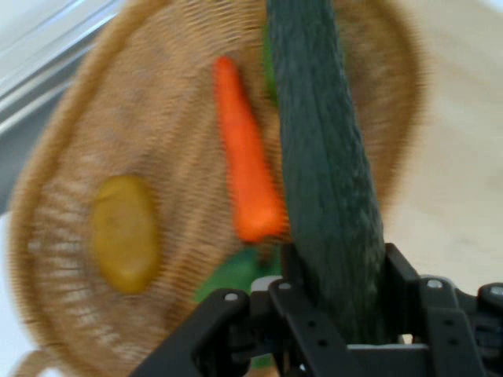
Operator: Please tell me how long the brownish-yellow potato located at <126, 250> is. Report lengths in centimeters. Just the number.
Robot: 8.8
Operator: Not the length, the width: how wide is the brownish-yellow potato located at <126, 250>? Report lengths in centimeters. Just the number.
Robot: 4.7
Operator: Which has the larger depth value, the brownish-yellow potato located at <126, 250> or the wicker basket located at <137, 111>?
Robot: wicker basket
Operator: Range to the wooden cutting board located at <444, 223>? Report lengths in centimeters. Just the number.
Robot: 38.7
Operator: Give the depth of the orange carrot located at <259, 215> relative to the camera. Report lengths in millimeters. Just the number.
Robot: 356
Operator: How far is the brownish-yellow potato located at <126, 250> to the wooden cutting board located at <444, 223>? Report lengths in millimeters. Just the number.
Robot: 250
